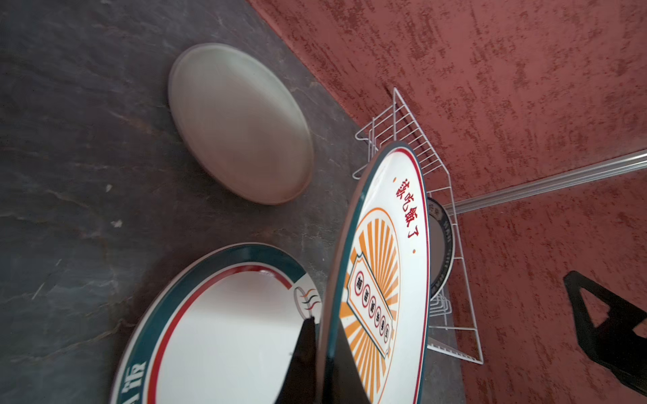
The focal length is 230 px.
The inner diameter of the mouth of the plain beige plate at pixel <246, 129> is 19 centimetres.
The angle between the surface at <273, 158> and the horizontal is 2 deg.
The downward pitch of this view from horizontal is 38 deg.
